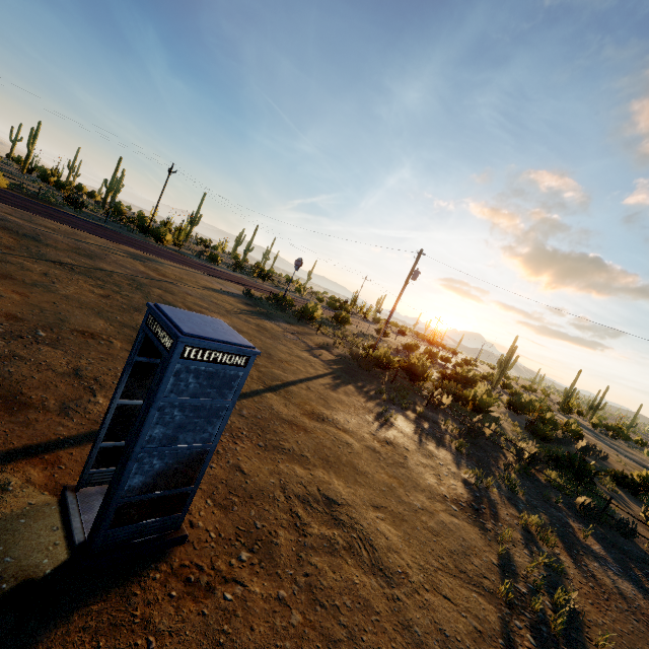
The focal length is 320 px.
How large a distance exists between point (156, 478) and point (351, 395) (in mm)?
10433

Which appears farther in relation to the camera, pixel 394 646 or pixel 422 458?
pixel 422 458

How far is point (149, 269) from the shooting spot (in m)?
19.7

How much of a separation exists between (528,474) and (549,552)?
618 cm

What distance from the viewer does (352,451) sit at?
29.0ft

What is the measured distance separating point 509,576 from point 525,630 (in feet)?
4.18

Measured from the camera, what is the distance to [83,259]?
50.6ft

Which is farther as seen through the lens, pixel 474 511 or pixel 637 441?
pixel 637 441

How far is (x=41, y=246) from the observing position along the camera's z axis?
1438cm

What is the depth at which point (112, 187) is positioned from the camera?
46.6 metres

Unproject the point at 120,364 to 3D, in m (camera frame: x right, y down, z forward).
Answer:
(-4.88, 0.96, 7.75)

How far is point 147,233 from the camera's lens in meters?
35.8

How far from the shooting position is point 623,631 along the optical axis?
647 centimetres

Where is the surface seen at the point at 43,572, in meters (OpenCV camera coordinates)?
(-2.78, 2.45, 3.21)

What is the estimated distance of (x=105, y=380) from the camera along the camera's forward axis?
270 inches

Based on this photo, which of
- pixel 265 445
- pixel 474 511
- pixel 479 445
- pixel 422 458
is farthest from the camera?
pixel 479 445

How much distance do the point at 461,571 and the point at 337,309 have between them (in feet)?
170

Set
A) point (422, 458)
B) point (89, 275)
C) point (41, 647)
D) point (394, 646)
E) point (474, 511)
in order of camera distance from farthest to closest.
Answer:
point (89, 275) > point (422, 458) > point (474, 511) > point (394, 646) > point (41, 647)

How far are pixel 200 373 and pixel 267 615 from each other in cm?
294

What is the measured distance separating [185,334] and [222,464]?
145 inches

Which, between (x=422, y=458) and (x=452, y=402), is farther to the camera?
(x=452, y=402)

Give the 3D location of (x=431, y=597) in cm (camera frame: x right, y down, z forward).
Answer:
(169, 431, 512)

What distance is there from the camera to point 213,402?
3732 mm
